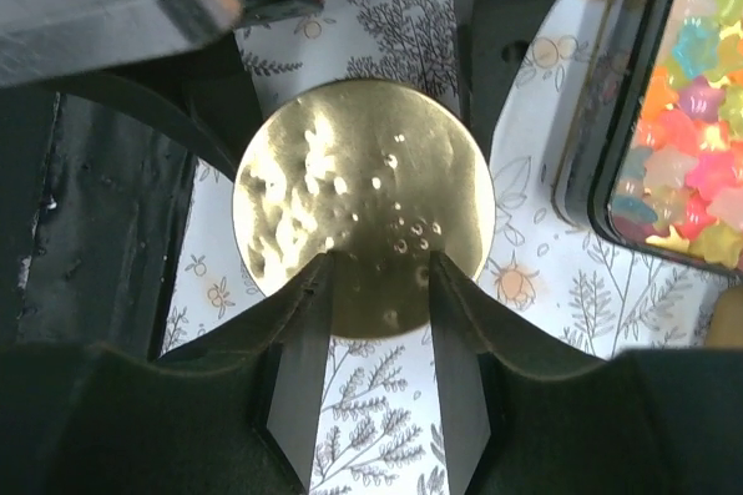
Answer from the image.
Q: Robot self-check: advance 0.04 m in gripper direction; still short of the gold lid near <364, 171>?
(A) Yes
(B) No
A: B
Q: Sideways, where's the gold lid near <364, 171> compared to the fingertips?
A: Left: 0.005 m.
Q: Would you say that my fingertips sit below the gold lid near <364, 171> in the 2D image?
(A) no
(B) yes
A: B
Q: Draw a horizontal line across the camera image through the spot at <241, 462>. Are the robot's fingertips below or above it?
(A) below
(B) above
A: B
